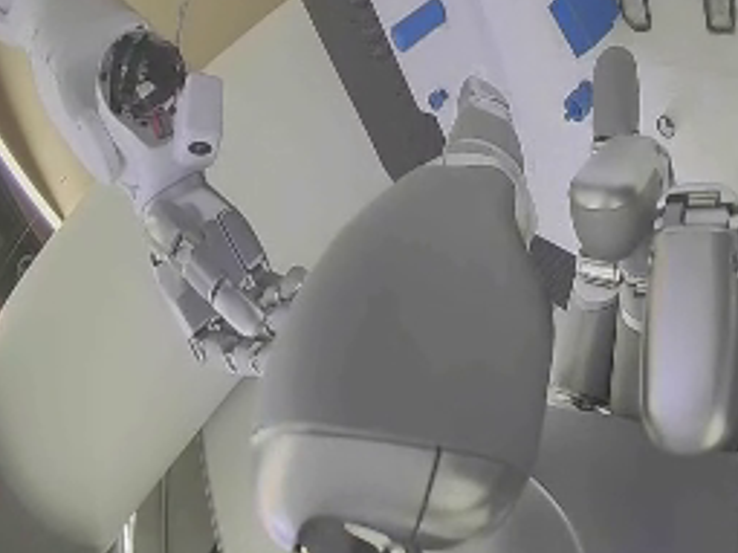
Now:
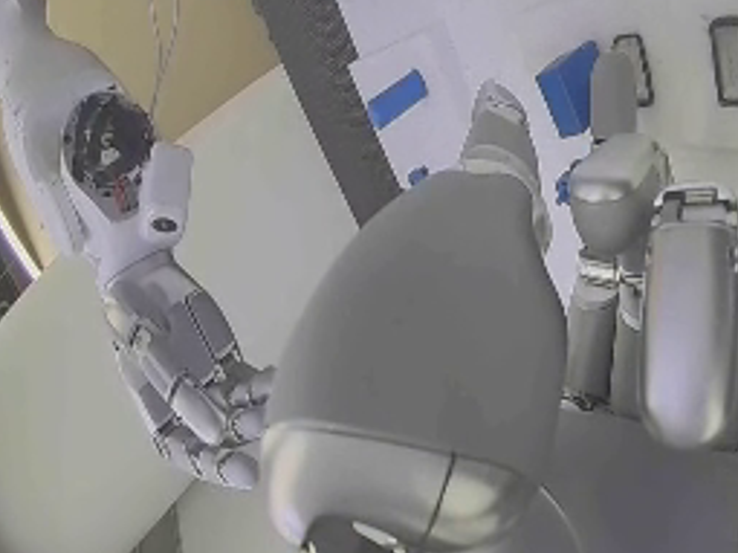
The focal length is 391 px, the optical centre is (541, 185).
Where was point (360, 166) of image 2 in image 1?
[379, 93]
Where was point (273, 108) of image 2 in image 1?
[292, 37]
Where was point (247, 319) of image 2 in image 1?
[267, 247]
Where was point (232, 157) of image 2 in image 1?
[250, 90]
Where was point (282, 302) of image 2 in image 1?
[301, 229]
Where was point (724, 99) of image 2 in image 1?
[712, 26]
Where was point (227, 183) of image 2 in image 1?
[245, 115]
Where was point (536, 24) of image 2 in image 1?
out of view
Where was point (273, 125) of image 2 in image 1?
[290, 56]
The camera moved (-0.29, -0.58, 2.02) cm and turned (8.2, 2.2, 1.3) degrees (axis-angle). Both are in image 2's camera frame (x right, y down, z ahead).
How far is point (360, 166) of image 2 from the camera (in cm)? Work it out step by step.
Match in image 1: (379, 93)
Lens distortion: too large to triangulate
Depth by eye: about 47.6 cm
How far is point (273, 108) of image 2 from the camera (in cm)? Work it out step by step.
Match in image 1: (292, 37)
Lens distortion: too large to triangulate
Depth by eye: about 121.3 cm
